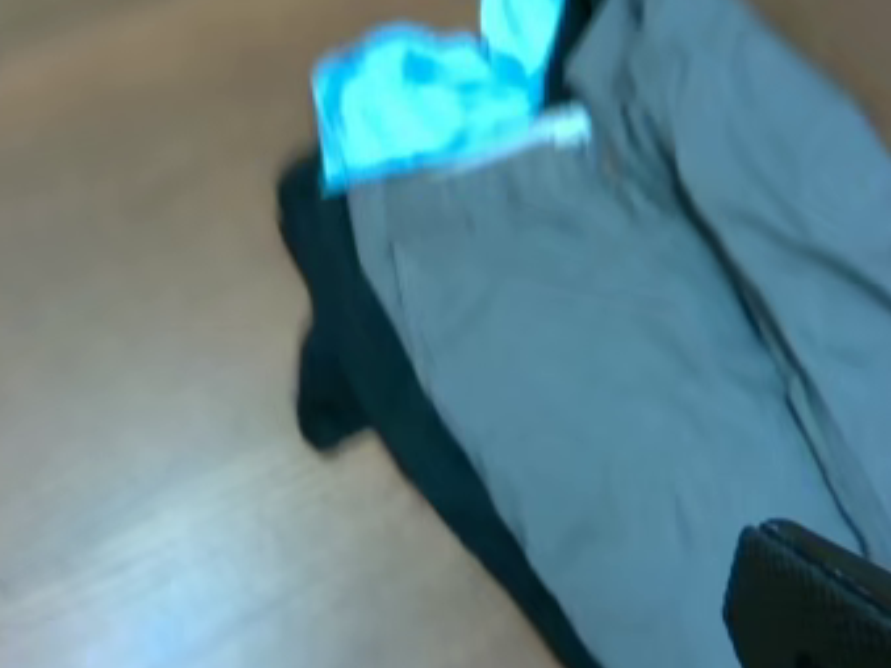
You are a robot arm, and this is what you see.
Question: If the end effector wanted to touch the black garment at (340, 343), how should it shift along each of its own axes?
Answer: right: 0.003m; down: 0.197m; forward: 0.378m

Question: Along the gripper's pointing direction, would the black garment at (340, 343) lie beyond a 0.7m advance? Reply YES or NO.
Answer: NO

